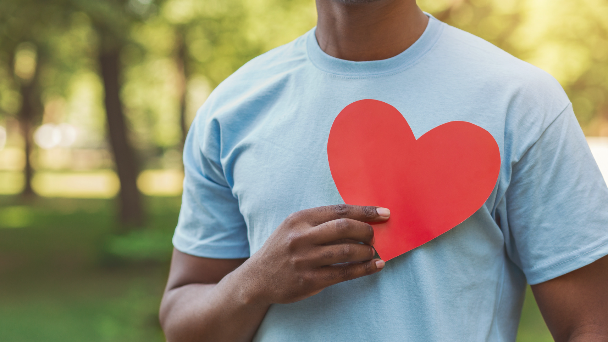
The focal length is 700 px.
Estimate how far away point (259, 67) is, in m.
0.997
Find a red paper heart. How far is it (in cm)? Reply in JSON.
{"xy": [411, 172], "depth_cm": 86.1}
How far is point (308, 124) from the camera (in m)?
0.897
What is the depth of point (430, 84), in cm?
87.1
